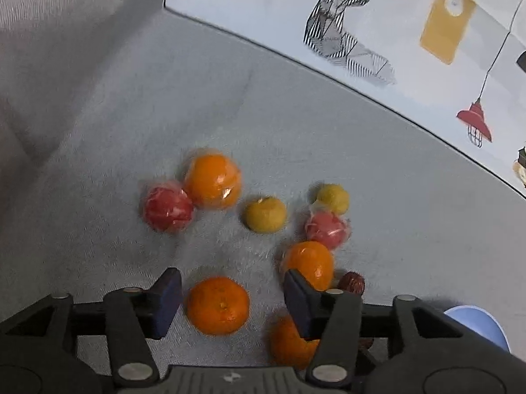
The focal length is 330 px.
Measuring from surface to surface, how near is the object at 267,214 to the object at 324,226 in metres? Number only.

0.017

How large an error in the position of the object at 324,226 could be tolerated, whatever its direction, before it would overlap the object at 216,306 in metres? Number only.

0.066

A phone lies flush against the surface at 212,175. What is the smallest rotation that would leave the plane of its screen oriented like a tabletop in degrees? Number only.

18

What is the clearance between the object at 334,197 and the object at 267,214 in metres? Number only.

0.033

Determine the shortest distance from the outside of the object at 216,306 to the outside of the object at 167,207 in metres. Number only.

0.036

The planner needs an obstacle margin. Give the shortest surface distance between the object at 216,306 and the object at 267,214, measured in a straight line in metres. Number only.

0.045

